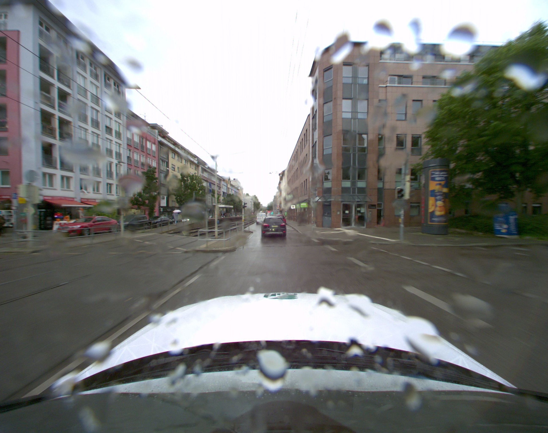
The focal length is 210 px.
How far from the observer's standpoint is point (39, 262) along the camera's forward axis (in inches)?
280

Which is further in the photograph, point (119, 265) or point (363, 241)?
point (363, 241)

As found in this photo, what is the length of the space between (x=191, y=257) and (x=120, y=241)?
7513mm

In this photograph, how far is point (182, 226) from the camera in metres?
23.4

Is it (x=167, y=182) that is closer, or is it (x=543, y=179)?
(x=543, y=179)

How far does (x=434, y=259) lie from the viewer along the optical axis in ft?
21.3

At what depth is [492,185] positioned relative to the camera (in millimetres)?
13034

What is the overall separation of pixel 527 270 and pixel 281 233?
10.6 meters

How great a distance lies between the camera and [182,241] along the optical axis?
476 inches

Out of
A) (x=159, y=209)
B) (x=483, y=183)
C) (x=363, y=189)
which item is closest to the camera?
(x=483, y=183)

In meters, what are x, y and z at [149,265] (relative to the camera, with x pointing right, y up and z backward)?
(-4.12, -1.58, -6.58)

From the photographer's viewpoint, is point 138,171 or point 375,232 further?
point 138,171

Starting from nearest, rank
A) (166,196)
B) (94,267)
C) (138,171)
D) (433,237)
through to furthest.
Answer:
(94,267) → (433,237) → (138,171) → (166,196)

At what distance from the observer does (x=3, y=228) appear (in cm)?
1615

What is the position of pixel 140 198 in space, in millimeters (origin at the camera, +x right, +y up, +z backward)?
(-23184, 2786, -34642)

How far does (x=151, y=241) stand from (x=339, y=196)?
1589cm

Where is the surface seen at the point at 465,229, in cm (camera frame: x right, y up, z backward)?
(1243, -95, -1356)

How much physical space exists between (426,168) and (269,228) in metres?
11.0

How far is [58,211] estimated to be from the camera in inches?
884

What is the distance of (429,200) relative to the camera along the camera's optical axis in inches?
519

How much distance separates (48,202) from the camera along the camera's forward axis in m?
20.0

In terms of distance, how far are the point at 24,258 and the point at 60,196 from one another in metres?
18.5

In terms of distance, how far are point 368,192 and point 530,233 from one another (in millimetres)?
10823
